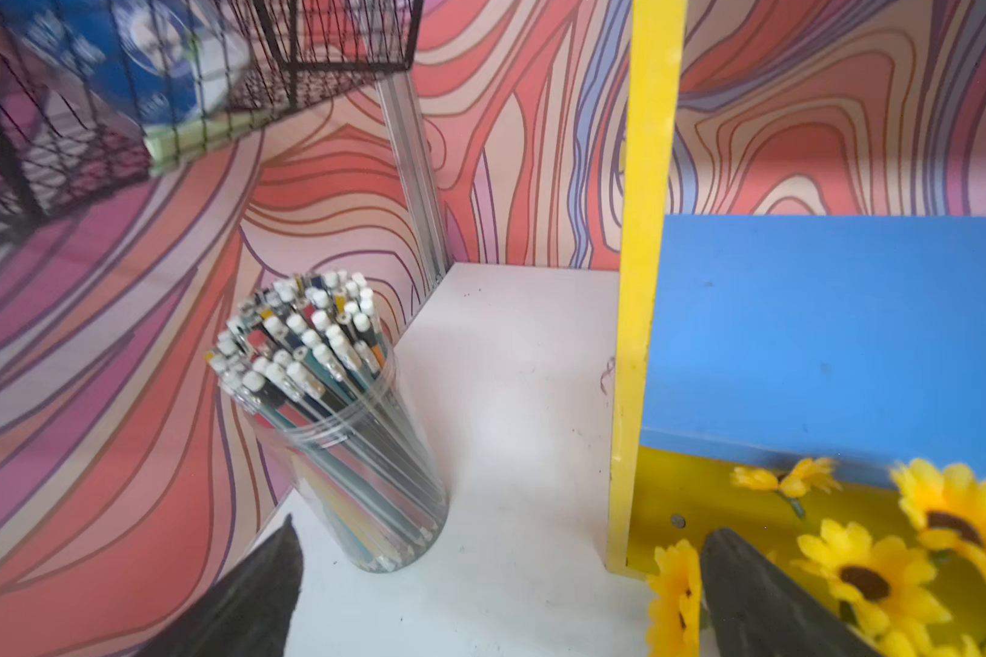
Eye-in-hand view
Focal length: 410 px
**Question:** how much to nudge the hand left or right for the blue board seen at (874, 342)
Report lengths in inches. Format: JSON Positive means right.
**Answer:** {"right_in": 7.0}

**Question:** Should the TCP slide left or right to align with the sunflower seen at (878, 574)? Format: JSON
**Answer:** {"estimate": "right"}

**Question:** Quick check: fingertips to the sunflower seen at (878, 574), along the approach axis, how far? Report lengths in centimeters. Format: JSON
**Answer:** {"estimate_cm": 1.9}

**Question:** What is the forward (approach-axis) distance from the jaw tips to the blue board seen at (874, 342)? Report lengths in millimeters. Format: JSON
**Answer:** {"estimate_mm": 105}

